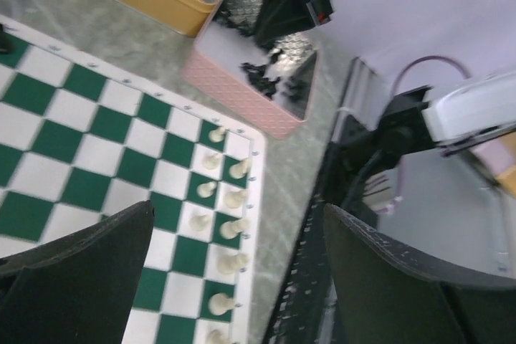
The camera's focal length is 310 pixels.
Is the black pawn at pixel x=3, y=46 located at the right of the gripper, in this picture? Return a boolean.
False
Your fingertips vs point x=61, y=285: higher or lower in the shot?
Higher.
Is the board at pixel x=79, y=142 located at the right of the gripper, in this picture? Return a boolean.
False
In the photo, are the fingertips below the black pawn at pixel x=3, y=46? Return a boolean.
True.
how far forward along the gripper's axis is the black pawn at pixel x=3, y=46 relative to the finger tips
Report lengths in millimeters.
Approximately 188 mm.
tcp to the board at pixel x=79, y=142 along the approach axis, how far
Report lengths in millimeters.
Approximately 126 mm.
